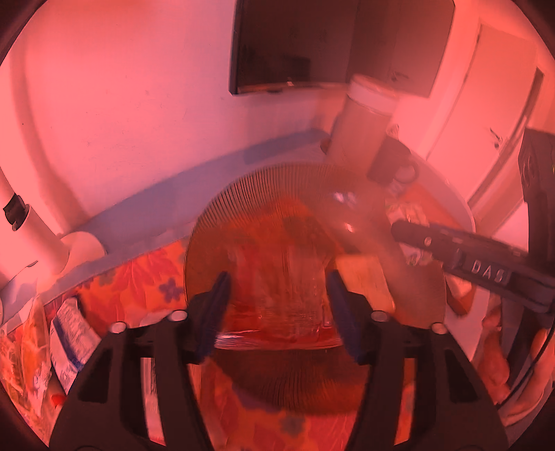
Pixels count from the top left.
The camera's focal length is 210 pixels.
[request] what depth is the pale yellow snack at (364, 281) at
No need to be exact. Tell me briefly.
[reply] Roughly 8 inches.
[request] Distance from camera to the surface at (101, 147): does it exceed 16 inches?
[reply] No.
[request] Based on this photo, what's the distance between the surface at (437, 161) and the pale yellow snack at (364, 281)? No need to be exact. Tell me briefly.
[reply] approx 95 inches
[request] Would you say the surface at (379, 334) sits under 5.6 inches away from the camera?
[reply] Yes.
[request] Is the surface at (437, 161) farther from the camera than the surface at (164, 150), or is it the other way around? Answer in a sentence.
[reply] It would be the surface at (437, 161).
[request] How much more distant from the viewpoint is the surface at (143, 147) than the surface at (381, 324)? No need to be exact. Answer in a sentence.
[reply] It's 7 inches deeper.
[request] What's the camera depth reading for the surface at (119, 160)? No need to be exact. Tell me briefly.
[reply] Roughly 9 inches.
